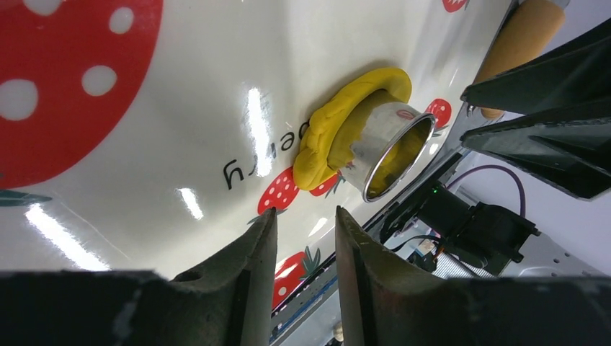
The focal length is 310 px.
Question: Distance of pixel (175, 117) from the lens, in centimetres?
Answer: about 10.0 centimetres

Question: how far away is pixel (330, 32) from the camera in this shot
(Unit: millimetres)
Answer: about 127 millimetres

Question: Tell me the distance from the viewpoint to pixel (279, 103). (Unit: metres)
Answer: about 0.132 metres

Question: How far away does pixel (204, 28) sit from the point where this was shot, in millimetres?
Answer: about 89 millimetres

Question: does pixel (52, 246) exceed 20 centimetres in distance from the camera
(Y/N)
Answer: N

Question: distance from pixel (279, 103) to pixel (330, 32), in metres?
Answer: about 0.036 metres

